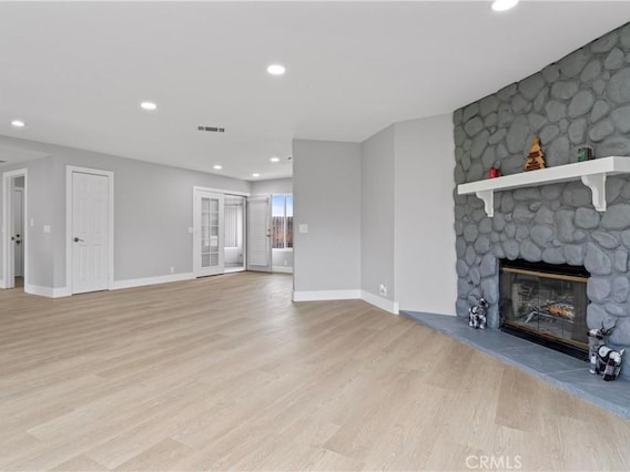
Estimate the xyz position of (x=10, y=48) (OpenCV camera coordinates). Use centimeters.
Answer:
(-236, -145, 278)

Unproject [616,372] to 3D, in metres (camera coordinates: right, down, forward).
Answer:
(2.04, 0.93, 2.51)

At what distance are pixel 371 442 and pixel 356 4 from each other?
256cm

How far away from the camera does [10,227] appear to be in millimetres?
6843

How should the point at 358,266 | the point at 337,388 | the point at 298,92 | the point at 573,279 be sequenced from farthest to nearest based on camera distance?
the point at 358,266, the point at 298,92, the point at 573,279, the point at 337,388

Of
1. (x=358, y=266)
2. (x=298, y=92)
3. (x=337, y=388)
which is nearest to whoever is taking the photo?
(x=337, y=388)

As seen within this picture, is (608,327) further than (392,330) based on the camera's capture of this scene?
No

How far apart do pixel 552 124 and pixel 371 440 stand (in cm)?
294

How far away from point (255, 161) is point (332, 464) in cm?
625

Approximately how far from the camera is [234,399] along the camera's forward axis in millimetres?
2340

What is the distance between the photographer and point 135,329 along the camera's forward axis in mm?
3989

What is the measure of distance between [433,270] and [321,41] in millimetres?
2938

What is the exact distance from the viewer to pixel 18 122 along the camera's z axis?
15.2 feet

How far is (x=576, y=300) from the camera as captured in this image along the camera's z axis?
3062mm

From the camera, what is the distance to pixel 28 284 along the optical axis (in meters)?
6.30

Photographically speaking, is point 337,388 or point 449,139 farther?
point 449,139

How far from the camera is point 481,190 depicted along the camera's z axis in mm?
3644

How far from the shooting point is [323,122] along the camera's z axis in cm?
476

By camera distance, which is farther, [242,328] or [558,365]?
[242,328]

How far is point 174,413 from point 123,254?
18.3 ft

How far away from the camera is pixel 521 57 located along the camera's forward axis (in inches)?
119

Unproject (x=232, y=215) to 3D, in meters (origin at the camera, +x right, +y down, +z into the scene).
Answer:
(-2.36, -0.59, 10.35)

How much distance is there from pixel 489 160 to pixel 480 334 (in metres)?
1.79
